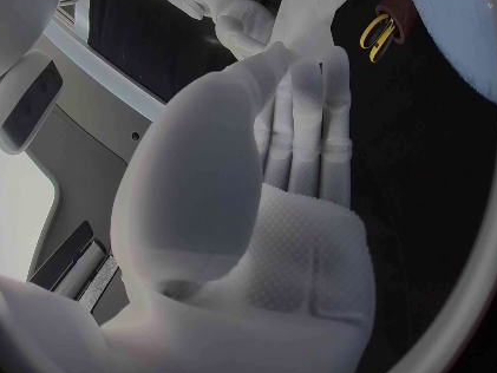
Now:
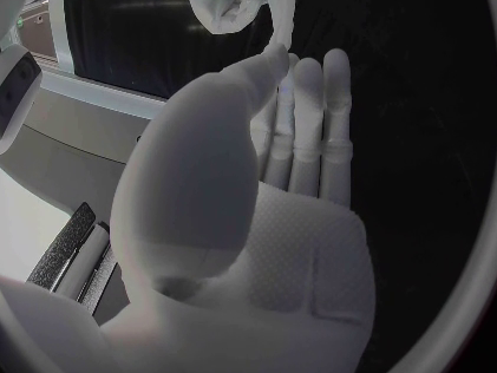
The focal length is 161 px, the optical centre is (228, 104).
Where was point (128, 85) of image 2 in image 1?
[136, 77]
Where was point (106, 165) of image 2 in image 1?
[99, 149]
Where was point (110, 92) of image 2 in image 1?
[117, 76]
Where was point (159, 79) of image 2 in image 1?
[167, 85]
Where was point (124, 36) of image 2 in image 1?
[144, 32]
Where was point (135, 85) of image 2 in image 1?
[142, 80]
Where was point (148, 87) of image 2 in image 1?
[154, 87]
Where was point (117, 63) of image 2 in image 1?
[131, 53]
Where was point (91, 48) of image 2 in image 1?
[109, 29]
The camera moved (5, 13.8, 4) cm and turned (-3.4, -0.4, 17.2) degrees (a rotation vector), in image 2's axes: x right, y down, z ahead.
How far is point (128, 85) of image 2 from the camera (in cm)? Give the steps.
Same point in image 1: (136, 77)
Lens distortion: too large to triangulate
Depth by eye: about 150.4 cm
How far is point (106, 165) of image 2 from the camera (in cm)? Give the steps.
Same point in image 1: (99, 149)
Lens distortion: too large to triangulate
Depth by eye: about 101.8 cm
